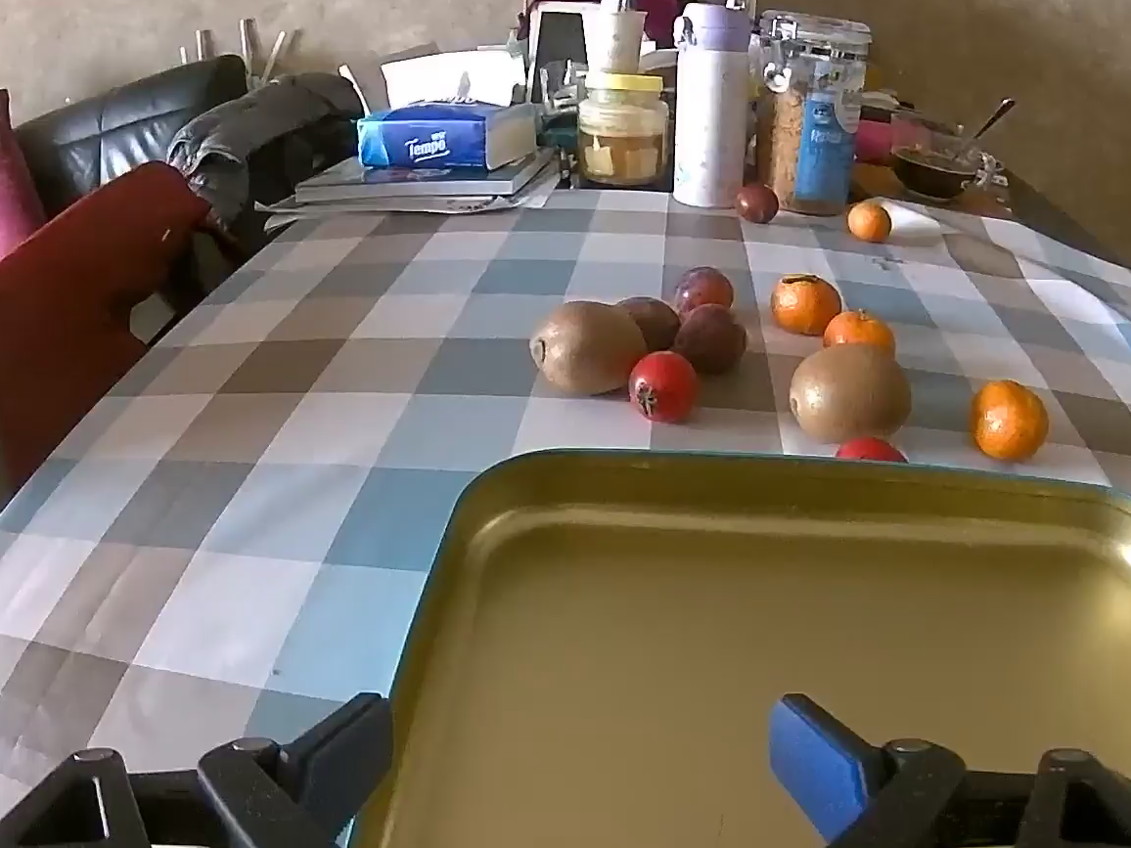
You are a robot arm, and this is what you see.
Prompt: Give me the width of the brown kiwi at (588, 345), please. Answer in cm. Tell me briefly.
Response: Probably around 4.9 centimeters.

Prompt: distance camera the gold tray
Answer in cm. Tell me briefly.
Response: Somewhere near 26.1 centimeters.

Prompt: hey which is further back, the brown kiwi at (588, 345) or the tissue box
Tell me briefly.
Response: That would be the tissue box.

